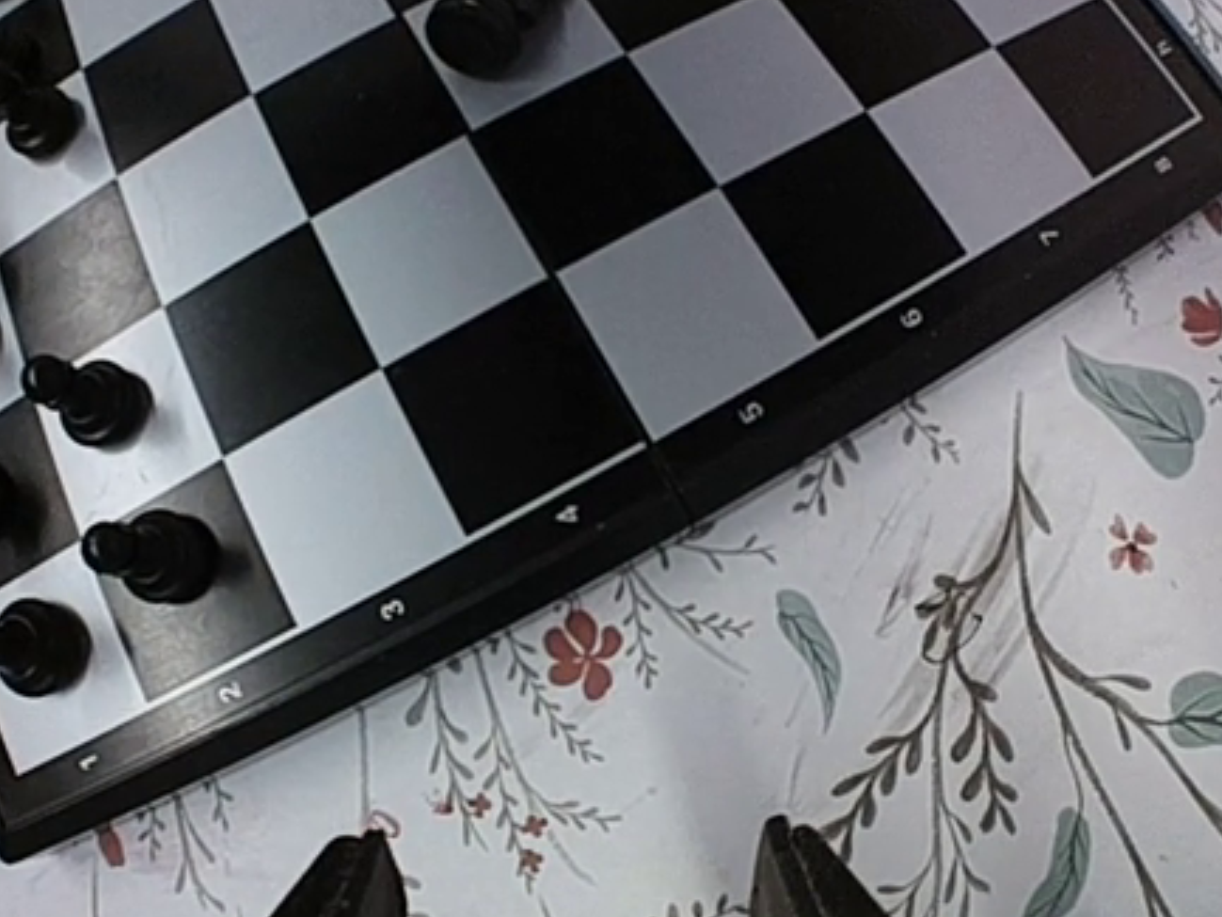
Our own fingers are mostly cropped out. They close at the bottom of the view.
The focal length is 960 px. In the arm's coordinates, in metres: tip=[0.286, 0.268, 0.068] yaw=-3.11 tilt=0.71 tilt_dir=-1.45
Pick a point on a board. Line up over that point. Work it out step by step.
Board: pixel (469, 334)
Spot straight below the gripper: (600, 789)
Error right in the image ≈ -0.018 m
Error up in the image ≈ 0.076 m
Image right, in the arm's axes = (cos(yaw), sin(yaw)) = (cos(-3.11), sin(-3.11)) = (-1.000, -0.032)
Image up, in the arm's axes = (-sin(yaw), cos(yaw)) = (0.032, -1.000)
Move = error right × image right + error up × image up = -0.018 × (-1.000, -0.032) + 0.076 × (0.032, -1.000) = (0.020, -0.075) m
Goal = tip + move = (0.286, 0.268) + (0.020, -0.075) = (0.306, 0.193) m
Length of the move = √(0.020² + (-0.075)²) = 0.078 m
Lined up to begin with (within 0.02 m)? 0.078 ≥ 0.02, so no
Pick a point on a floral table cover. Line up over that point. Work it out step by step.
Floral table cover: pixel (1090, 644)
Spot straight below the gripper: (600, 789)
Error right in the image ≈ 0.089 m
Error up in the image ≈ 0.018 m
Image right, in the arm's axes = (cos(yaw), sin(yaw)) = (cos(-3.11), sin(-3.11)) = (-1.000, -0.032)
Image up, in the arm's axes = (-sin(yaw), cos(yaw)) = (0.032, -1.000)
Move = error right × image right + error up × image up = 0.089 × (-1.000, -0.032) + 0.018 × (0.032, -1.000) = (-0.088, -0.021) m
Goal = tip + move = (0.286, 0.268) + (-0.088, -0.021) = (0.198, 0.247) m
Length of the move = √((-0.088)² + (-0.021)²) = 0.090 m
Lined up to begin with (within 0.02 m)? 0.090 ≥ 0.02, so no
